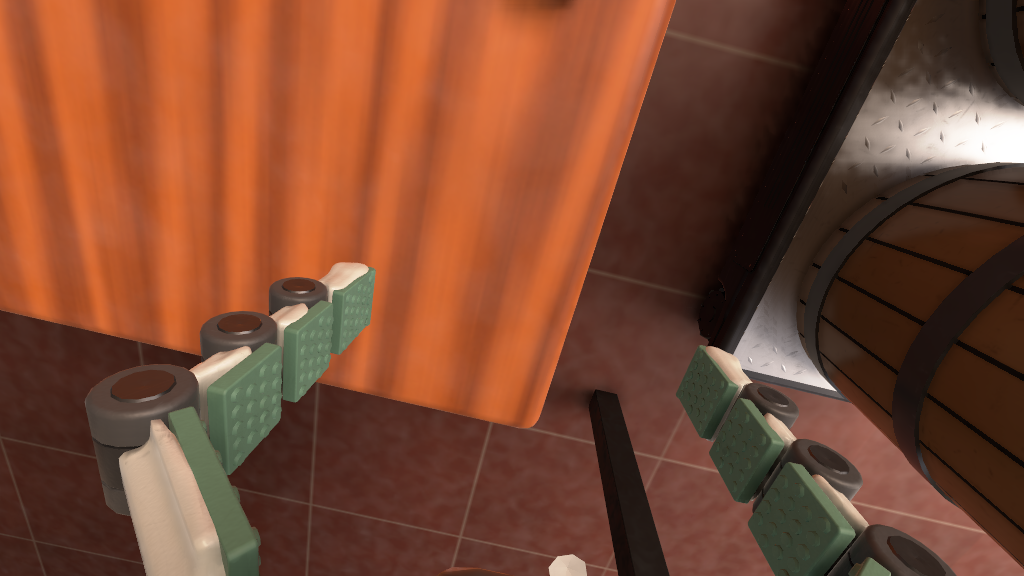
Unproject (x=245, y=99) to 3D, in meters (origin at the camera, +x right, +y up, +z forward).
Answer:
(-0.161, 0.114, 0.248)

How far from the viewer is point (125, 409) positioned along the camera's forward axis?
0.067 m

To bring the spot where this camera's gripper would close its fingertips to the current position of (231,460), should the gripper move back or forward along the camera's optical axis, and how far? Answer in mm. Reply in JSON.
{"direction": "back", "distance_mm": 65}

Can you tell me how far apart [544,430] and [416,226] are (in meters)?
0.767

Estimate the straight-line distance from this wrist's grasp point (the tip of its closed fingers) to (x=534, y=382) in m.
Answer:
0.174

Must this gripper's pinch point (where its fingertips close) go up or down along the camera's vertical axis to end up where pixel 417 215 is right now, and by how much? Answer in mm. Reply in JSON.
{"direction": "up", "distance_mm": 64}

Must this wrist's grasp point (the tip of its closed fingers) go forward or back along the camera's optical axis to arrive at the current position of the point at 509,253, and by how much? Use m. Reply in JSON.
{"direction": "forward", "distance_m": 0.126}

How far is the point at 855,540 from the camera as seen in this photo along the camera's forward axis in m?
0.085

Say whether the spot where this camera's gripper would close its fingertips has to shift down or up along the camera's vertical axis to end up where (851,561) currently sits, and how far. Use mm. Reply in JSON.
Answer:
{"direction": "down", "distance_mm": 38}

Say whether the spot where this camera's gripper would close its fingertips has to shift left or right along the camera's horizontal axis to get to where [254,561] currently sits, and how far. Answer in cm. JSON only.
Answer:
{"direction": "left", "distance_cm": 4.2}

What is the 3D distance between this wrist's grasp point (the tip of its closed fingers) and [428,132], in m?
0.160

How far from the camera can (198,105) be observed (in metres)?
0.250

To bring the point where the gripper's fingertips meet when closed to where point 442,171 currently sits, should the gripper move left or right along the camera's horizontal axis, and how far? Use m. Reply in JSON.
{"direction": "left", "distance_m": 0.051}

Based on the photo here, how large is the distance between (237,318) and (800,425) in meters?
1.088

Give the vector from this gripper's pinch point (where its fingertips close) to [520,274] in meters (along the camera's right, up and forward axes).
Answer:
(-0.001, 0.026, 0.131)

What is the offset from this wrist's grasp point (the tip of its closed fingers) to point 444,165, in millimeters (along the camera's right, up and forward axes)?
(-49, 93, 107)

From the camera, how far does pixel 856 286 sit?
1.648 feet

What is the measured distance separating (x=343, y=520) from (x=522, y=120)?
1.193m

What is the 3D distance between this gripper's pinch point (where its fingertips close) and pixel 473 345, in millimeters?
161

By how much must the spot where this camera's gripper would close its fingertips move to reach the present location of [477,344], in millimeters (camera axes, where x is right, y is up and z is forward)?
(-33, -25, 154)
